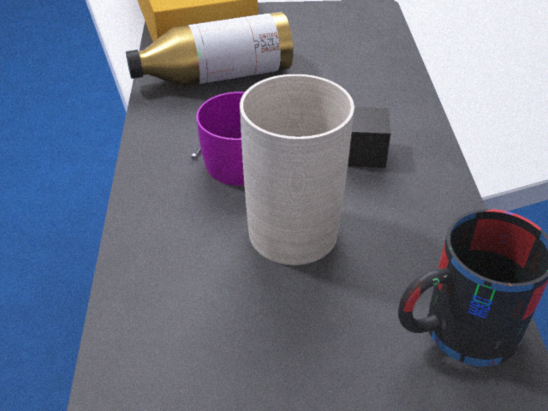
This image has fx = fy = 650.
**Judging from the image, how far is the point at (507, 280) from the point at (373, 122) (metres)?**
0.202 m

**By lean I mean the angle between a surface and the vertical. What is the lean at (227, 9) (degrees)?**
0°

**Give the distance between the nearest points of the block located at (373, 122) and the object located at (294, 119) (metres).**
0.063 m

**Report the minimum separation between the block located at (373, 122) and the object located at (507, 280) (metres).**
0.158 m

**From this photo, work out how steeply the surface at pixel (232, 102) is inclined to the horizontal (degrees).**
89°

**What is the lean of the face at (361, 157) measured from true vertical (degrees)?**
0°

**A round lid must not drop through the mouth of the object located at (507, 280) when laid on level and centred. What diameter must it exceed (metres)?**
0.066 m

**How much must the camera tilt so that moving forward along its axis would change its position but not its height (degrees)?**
43°

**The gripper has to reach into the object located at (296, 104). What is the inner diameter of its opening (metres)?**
0.079 m

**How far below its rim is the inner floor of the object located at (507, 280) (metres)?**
0.087 m

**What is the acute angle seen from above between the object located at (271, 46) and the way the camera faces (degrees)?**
72°

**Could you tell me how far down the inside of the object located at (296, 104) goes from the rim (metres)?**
0.126 m

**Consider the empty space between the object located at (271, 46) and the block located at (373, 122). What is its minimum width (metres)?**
0.125 m

